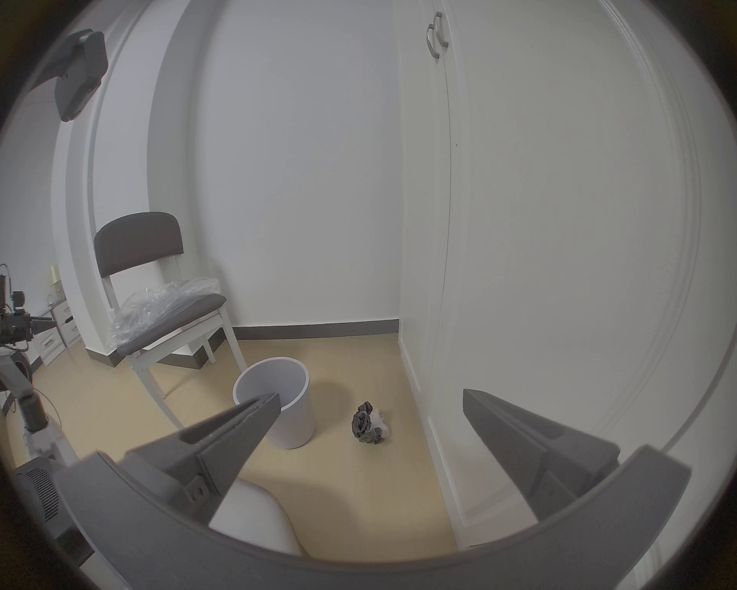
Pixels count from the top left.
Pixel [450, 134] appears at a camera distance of 11.0 in.
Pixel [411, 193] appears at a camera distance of 22.1 in.
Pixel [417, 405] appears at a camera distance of 26.3 in.
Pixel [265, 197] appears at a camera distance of 32.1 in.
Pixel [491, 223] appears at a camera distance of 9.0 in.
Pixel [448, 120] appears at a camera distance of 10.7 in.
